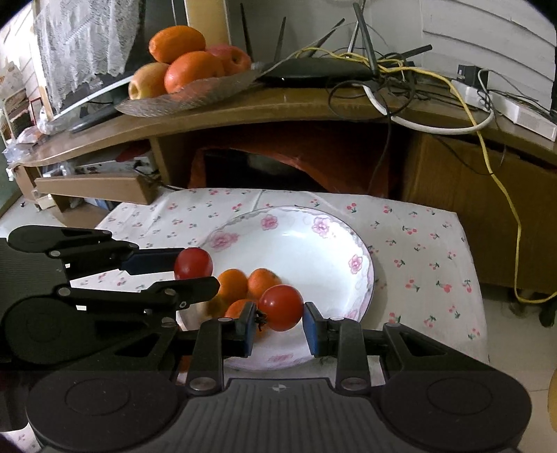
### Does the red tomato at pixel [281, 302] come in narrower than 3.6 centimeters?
Yep.

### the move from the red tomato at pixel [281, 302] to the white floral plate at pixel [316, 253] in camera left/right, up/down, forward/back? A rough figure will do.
Right by 4 centimeters, up by 2 centimeters, forward by 13 centimeters.

